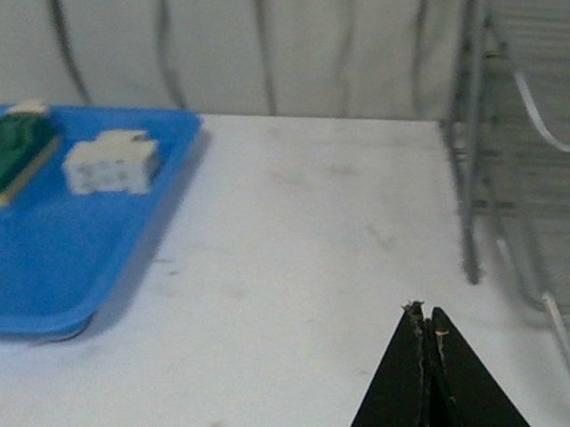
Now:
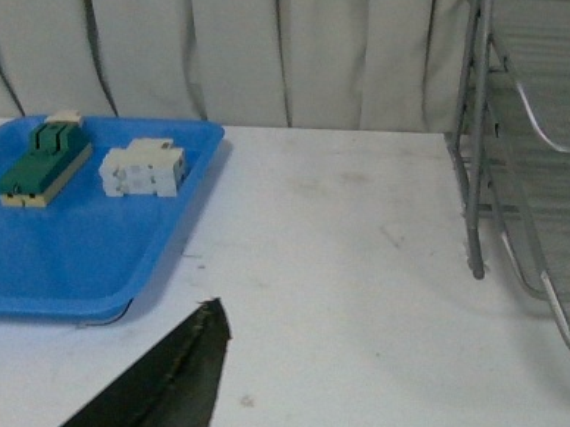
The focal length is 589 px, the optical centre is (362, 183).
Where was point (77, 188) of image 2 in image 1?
[40, 185]
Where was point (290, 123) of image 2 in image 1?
[273, 111]
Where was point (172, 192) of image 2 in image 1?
[143, 189]
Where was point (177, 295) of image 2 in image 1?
[144, 306]
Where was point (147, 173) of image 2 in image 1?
[116, 169]
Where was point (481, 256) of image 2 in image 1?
[476, 258]
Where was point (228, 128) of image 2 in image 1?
[207, 117]
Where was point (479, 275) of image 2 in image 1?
[474, 279]
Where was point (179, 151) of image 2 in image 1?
[152, 144]
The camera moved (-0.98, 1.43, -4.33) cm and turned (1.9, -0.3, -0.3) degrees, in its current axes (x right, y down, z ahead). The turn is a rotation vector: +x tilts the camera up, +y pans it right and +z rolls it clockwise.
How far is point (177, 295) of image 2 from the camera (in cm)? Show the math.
Match in image 1: (144, 306)
Lens distortion: small
With the camera's turn undone = (144, 306) rotated by (-1.9, 0.3, 0.3) degrees = (145, 325)
Shift in x = 145 - 177 = -32 px
Pixels from centre = 145 - 362 = -217 px
Depth = (focal length * move right - pixels from centre * move ahead) / shift = (589 * (-0.98) - (-217) * (-4.33)) / (-32) = (-577.22 - 939.61) / (-32) = -1516.83 / (-32) = 47.4 cm
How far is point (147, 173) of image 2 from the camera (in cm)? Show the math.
Match in image 1: (116, 169)
Lens distortion: small
With the camera's turn undone = (116, 169) rotated by (-1.9, 0.3, 0.3) degrees = (120, 187)
Shift in x = 120 - 147 = -27 px
Pixels from centre = 120 - 362 = -242 px
Depth = (focal length * move right - pixels from centre * move ahead) / shift = (589 * (-0.98) - (-242) * (-4.33)) / (-27) = (-577.22 - 1047.86) / (-27) = -1625.08 / (-27) = 60.2 cm
